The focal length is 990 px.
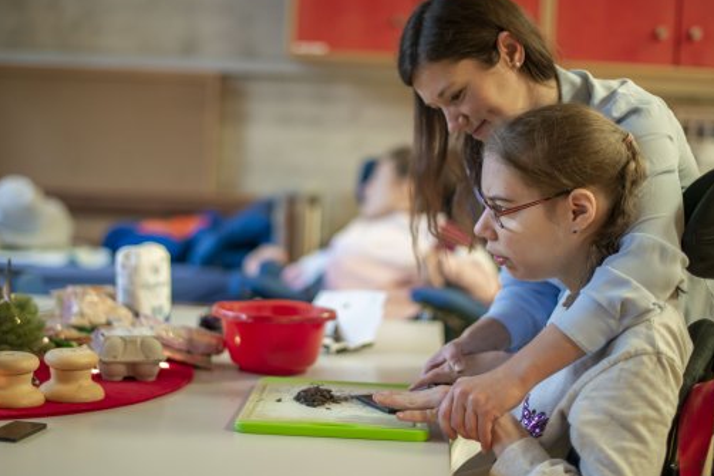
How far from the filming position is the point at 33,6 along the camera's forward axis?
4.43m

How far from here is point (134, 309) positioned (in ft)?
5.55

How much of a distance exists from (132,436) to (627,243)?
621mm

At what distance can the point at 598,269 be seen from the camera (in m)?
1.19

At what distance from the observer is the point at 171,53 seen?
4.41 metres

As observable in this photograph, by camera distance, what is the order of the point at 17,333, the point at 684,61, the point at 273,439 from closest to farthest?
1. the point at 273,439
2. the point at 17,333
3. the point at 684,61

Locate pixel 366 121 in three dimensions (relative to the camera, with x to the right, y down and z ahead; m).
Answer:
(0.04, -0.52, 4.39)

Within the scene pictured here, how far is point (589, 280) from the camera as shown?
124cm

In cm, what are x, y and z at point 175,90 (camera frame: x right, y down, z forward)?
(-80, -65, 435)

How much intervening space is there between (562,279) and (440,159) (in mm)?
486

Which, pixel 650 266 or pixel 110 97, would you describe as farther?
pixel 110 97

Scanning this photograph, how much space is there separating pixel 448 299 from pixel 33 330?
1262 millimetres

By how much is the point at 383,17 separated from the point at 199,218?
113 centimetres

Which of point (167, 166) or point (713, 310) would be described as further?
point (167, 166)

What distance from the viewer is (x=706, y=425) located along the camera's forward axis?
106 centimetres

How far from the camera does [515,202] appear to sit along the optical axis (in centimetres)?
123

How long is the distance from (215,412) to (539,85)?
0.71m

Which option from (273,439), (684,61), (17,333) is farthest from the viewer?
(684,61)

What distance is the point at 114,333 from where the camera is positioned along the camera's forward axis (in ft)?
4.55

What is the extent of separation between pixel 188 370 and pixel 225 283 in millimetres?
1915

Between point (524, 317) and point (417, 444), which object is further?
point (524, 317)

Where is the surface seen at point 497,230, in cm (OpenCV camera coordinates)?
(18, -1, 125)

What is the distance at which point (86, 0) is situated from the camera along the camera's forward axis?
14.5ft
